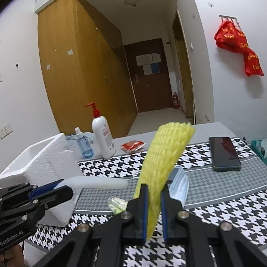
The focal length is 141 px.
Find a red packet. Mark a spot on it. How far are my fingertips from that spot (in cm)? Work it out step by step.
Where the fingertips would meet: pixel (154, 190), depth ~ 12.9 cm
Red packet: pixel (133, 145), depth ~ 46.8 cm
Forward = object depth - fingertip depth = 46.8 - 12.9 = 33.9 cm
Right of the fingertips ~ -6.9 cm
Down from the fingertips ~ -5.5 cm
Straight-line distance = sqrt(forward**2 + right**2 + down**2) = sqrt(33.9**2 + (-6.9)**2 + (-5.5)**2) = 35.0 cm
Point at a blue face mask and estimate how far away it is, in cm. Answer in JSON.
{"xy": [178, 184], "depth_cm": 27.3}
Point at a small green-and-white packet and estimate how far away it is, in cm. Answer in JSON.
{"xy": [117, 204], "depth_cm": 24.8}
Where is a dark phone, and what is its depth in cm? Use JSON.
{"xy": [224, 154], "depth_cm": 35.3}
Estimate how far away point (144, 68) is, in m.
3.280
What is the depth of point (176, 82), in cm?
345.4
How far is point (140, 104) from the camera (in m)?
3.812
